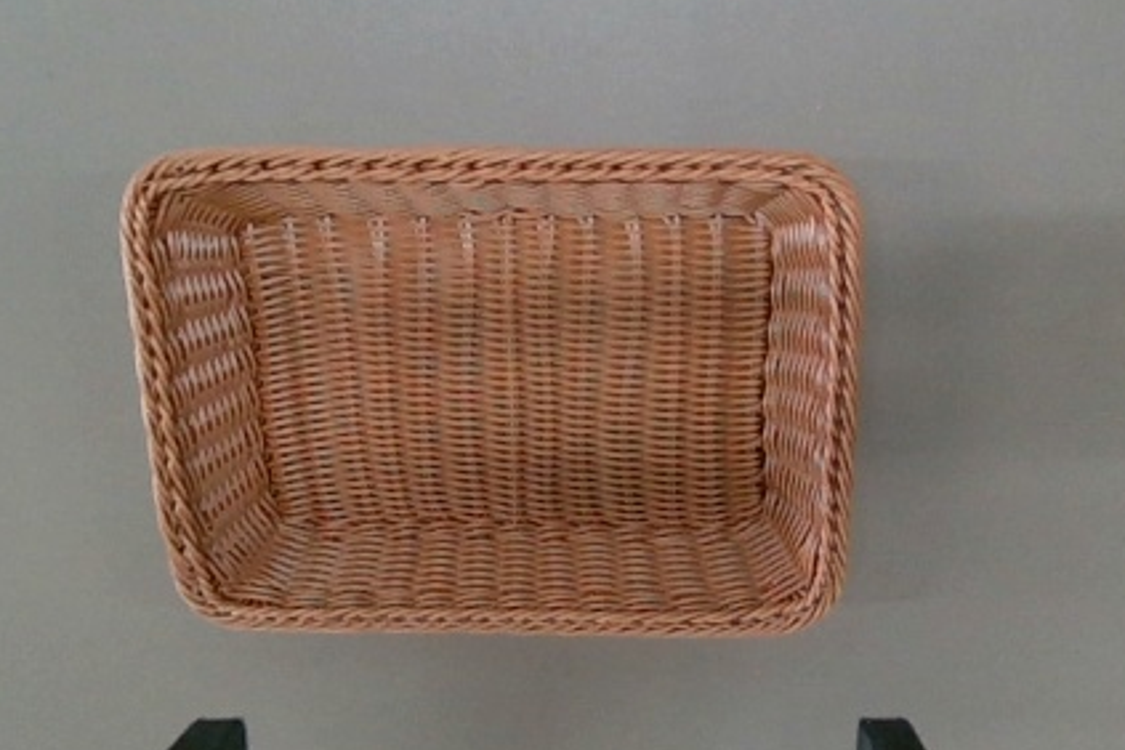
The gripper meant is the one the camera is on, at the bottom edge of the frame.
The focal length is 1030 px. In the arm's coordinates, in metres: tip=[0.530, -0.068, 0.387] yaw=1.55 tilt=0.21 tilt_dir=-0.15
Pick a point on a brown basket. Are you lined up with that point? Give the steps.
Brown basket: pixel (472, 392)
Where the gripper would land: (618, 256)
Offset right in the picture: about -0.080 m
Offset up in the picture: about -0.073 m
Picture right, in the arm's axes = (cos(yaw), sin(yaw)) = (cos(1.55), sin(1.55)) = (0.021, 1.000)
Picture up, in the arm's axes = (-sin(yaw), cos(yaw)) = (-1.000, 0.021)
Move = offset right * picture right + offset up * picture up = -0.080 * (0.021, 1.000) + (-0.073) * (-1.000, 0.021) = (0.071, -0.082) m
New position = tip + move = (0.530, -0.068) + (0.071, -0.082) = (0.601, -0.150) m
Length of the move = sqrt(0.071^2 + (-0.082)^2) = 0.108 m
Lined up (within 0.02 m)? 0.108 >= 0.02, so no
